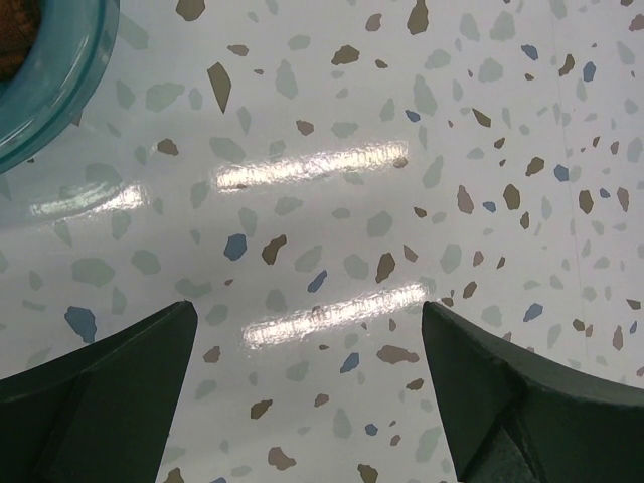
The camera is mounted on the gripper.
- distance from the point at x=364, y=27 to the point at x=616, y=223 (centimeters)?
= 25.2
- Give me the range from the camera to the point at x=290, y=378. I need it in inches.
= 9.5
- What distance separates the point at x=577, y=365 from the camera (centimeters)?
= 31.0
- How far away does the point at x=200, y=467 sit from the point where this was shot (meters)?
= 0.227
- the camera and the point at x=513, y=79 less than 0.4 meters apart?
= yes
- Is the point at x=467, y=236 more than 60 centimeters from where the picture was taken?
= no
